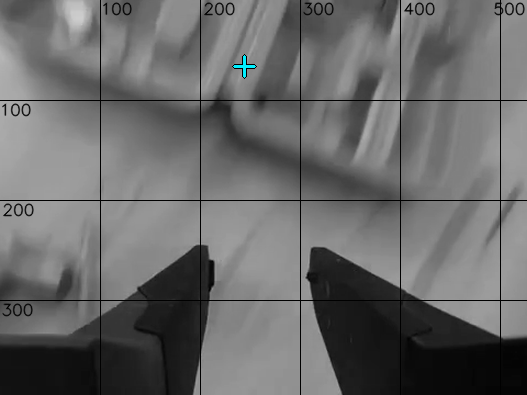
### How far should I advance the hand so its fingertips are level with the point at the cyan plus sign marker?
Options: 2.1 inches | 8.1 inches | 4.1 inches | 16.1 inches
4.1 inches

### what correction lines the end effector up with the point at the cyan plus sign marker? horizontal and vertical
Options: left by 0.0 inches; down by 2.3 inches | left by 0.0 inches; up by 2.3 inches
left by 0.0 inches; up by 2.3 inches

